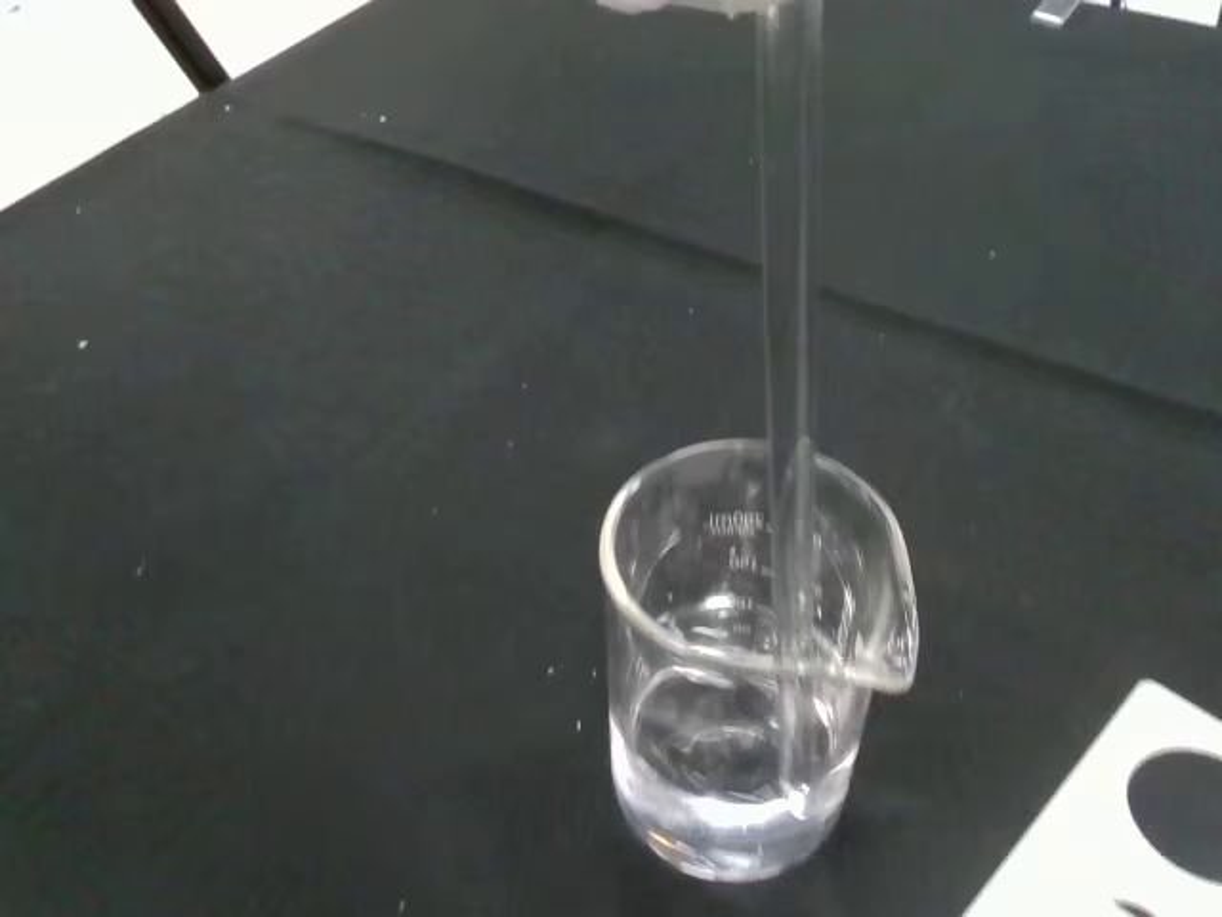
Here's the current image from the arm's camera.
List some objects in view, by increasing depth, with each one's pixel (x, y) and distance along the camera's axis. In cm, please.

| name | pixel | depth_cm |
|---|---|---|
| clear glass beaker | [734, 757] | 28.1 |
| white plate with holes | [1194, 831] | 31.1 |

